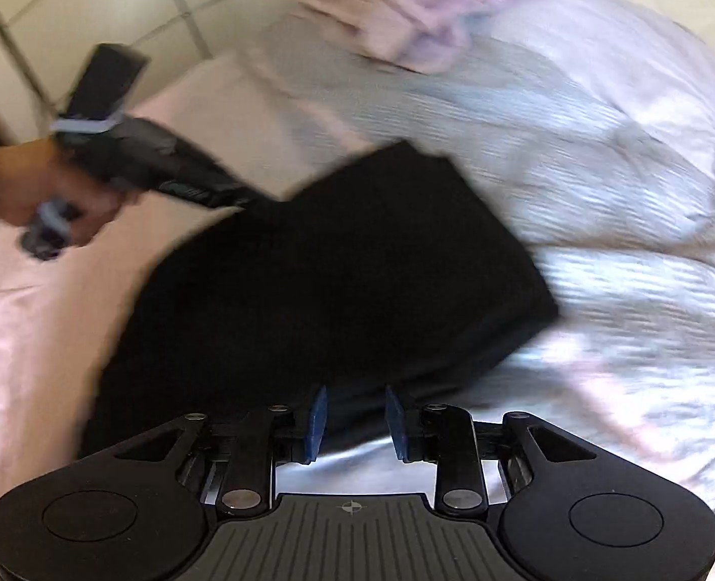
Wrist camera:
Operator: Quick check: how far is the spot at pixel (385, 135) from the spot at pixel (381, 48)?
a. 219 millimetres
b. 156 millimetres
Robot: b
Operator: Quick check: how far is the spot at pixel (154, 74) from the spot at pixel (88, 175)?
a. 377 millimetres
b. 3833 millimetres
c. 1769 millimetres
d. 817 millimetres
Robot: c
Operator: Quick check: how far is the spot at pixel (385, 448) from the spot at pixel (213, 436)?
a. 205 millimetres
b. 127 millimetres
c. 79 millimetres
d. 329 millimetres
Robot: a
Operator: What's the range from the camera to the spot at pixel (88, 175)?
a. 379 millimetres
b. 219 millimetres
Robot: b
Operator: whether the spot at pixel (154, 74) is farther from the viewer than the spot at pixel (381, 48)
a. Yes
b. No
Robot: a
